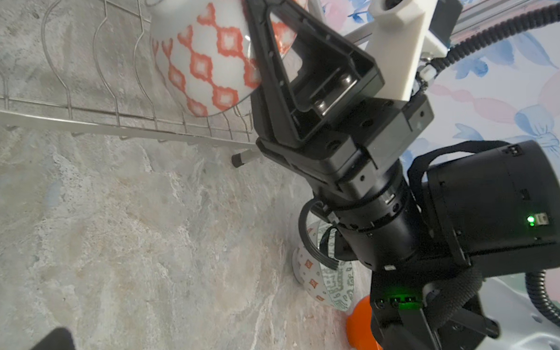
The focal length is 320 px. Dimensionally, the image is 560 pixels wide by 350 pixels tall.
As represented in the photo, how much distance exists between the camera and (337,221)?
23.2 cm

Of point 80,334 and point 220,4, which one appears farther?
point 80,334

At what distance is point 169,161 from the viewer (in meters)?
0.308

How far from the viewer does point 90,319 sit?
8.16 inches

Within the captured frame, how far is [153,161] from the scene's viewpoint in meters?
0.289

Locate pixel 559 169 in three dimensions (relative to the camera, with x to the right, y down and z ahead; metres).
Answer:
(0.513, -0.014, 0.694)

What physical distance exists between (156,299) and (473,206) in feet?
0.774

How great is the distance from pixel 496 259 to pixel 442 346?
0.241 ft

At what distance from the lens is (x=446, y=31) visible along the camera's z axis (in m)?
0.218

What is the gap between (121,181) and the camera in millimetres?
253

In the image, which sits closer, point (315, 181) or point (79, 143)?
point (315, 181)

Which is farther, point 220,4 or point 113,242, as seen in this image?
point 113,242

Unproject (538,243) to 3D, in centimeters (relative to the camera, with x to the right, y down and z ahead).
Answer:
(14.2, 3.5, 20.8)

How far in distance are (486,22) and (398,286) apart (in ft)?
2.436

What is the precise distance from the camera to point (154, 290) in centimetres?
25.8

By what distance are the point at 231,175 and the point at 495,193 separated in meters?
0.263

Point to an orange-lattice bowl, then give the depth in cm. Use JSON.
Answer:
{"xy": [204, 35], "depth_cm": 16.4}

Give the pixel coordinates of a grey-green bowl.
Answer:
(323, 277)

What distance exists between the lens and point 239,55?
6.66 inches
